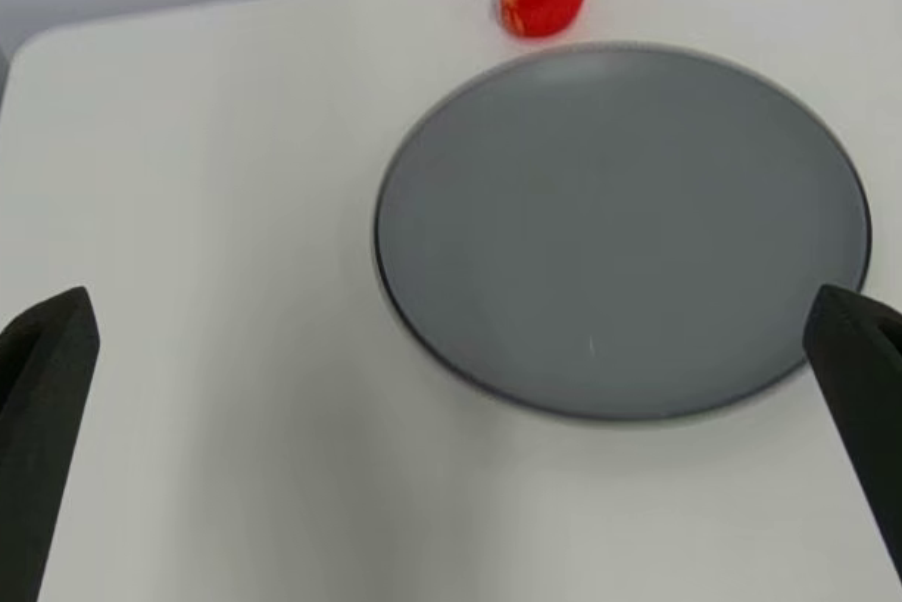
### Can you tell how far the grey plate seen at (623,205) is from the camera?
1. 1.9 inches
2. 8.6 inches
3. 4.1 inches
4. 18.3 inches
4

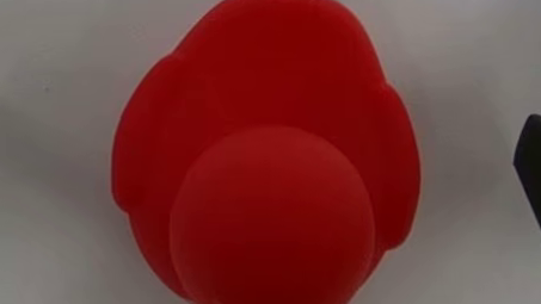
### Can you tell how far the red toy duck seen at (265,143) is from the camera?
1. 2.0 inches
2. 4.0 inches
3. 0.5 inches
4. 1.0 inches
2

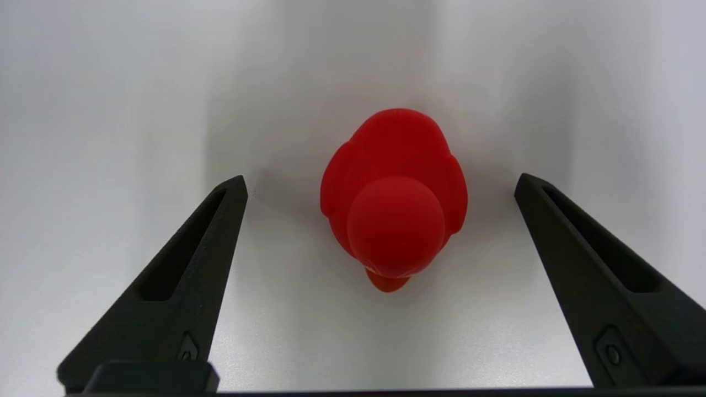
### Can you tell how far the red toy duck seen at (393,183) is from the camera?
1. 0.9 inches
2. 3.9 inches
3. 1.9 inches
2

